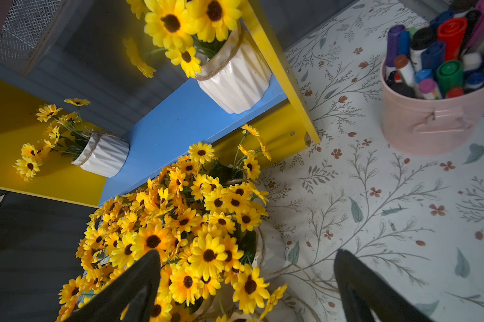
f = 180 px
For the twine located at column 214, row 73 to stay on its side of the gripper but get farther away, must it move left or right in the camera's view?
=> Left
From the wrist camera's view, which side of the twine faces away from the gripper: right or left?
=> Left
